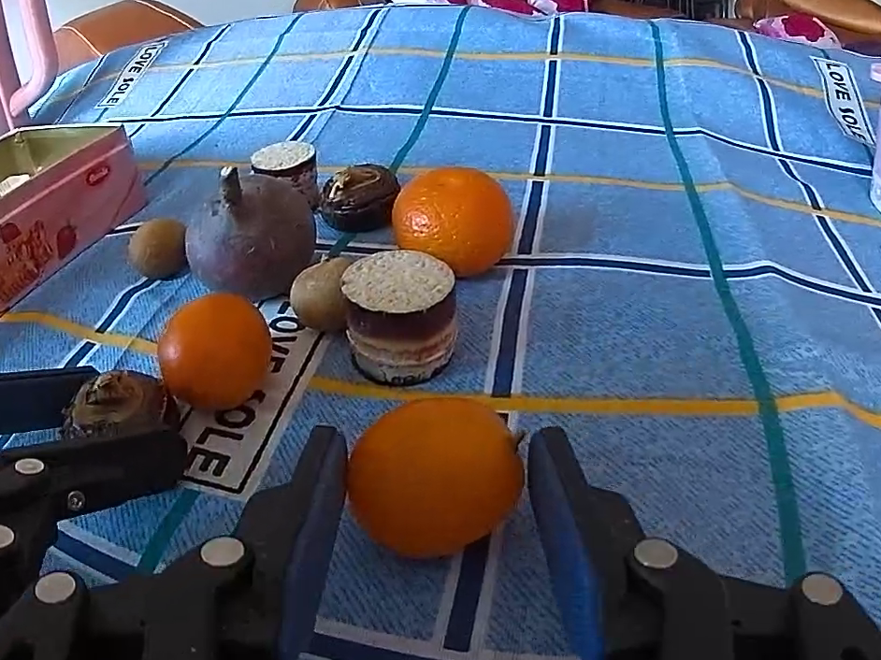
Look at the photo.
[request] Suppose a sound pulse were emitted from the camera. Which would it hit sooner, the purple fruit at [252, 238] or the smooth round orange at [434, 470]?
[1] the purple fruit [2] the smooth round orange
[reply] [2] the smooth round orange
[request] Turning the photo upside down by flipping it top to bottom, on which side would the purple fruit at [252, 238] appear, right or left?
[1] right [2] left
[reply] [2] left
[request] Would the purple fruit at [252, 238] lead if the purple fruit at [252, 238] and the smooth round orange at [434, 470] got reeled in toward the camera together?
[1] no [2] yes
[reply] [1] no
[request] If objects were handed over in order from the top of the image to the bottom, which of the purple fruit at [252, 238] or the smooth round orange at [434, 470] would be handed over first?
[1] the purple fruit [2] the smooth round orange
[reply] [1] the purple fruit
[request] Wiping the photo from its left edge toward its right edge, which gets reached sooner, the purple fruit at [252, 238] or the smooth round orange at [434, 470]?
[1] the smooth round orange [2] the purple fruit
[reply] [2] the purple fruit
